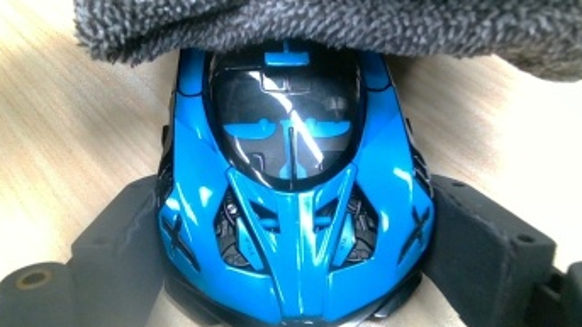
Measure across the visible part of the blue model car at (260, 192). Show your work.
Real span ≈ 5.8 cm
Edges: (156, 192), (431, 192)
Apparent span = 431 - 156 = 275 px
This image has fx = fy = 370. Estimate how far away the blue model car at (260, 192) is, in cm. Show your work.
Distance from the camera = focal length · real span / apparent span = 370 · 5.8 / 275 = 7.8 cm
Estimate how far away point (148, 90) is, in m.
0.137
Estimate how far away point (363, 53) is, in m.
0.091
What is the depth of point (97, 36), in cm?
8.2
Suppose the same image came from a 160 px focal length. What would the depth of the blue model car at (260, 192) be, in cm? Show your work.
Distance from the camera = focal length · real span / apparent span = 160 · 5.8 / 275 = 3.4 cm
